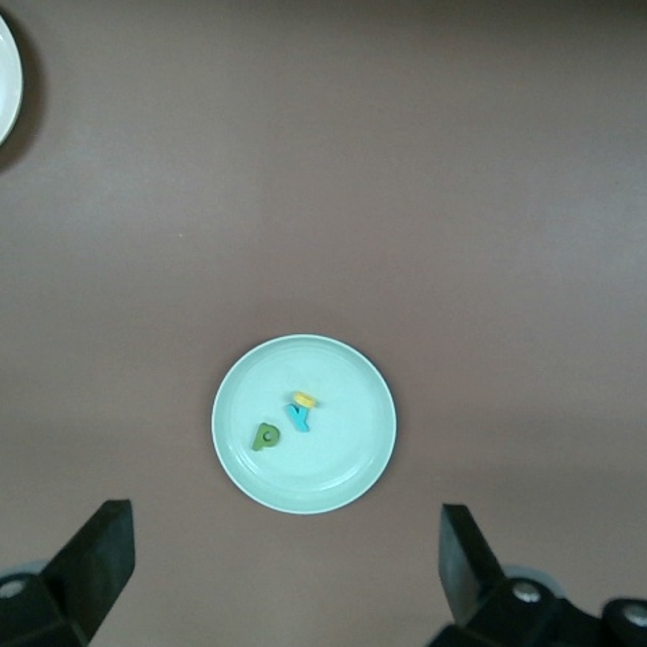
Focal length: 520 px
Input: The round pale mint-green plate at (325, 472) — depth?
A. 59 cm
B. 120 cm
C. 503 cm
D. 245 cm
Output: A
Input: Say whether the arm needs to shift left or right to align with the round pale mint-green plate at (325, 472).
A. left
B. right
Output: B
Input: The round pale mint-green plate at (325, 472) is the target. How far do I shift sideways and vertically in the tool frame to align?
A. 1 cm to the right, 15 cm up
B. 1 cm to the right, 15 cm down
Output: B
